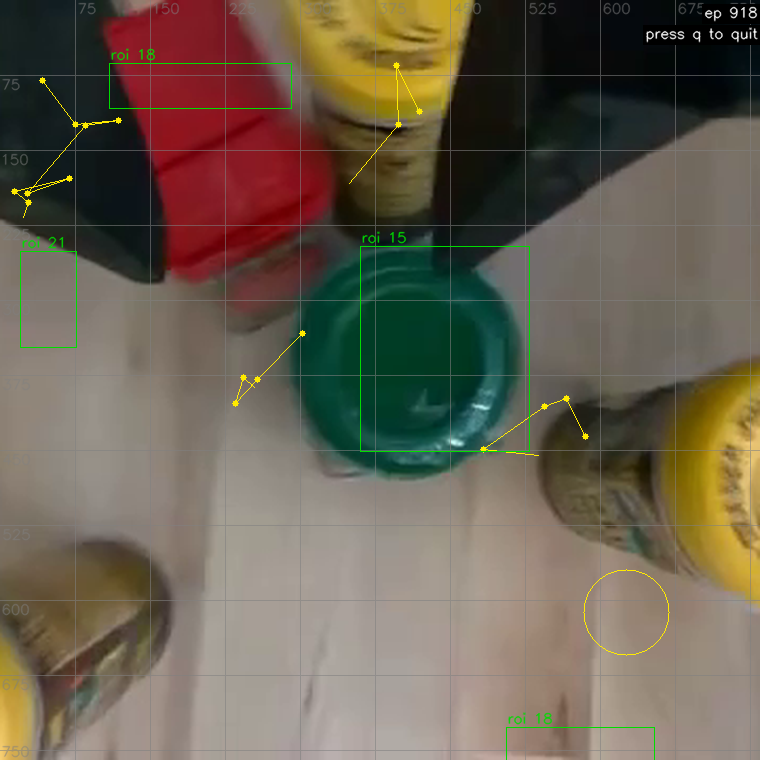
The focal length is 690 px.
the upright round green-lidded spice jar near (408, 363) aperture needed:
47 millimetres
